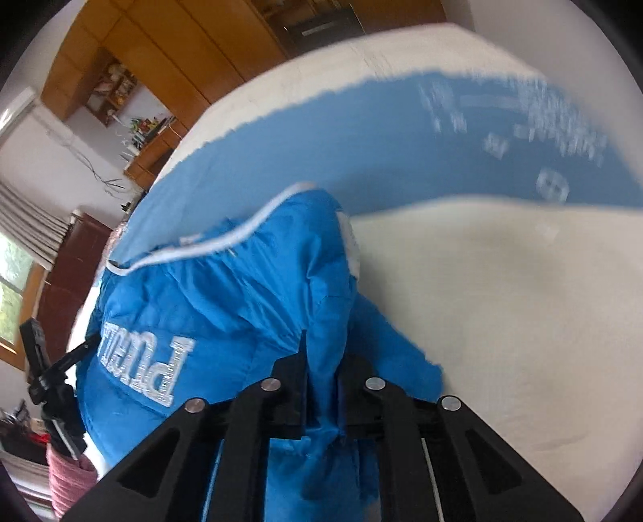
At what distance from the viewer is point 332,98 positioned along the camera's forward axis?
31.2 cm

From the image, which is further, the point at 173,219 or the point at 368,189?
the point at 173,219

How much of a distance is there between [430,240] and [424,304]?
4.6 centimetres

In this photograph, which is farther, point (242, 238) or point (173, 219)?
point (173, 219)

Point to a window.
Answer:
[12, 297]

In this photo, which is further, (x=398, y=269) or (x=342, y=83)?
(x=342, y=83)

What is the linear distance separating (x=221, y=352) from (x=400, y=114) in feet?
0.965

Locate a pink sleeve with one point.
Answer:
(68, 478)

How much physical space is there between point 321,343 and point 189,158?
1.921 ft

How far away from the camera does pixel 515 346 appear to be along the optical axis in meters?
0.106

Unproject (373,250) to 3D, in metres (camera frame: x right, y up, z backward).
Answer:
(0.037, 0.017, -0.173)

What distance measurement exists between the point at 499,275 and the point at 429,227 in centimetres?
6.0

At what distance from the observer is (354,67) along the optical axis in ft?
1.171

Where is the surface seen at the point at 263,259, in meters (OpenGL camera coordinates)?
(-0.035, 0.009, -0.145)

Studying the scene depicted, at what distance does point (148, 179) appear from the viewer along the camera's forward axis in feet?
6.953

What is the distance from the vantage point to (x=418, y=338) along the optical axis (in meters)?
0.135

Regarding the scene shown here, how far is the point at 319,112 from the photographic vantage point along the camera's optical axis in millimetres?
304

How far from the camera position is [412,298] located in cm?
14.7

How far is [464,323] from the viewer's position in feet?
0.415
